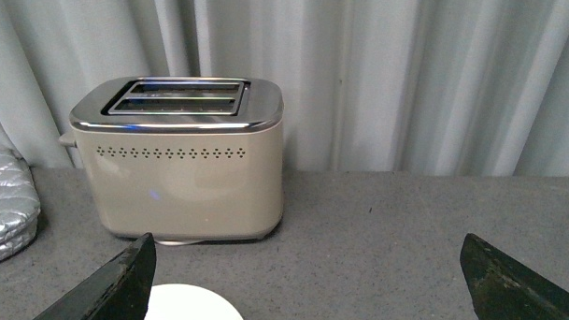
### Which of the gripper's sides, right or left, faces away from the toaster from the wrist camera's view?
Right.

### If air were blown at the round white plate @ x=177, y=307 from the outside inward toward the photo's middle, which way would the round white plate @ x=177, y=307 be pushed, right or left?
Right.

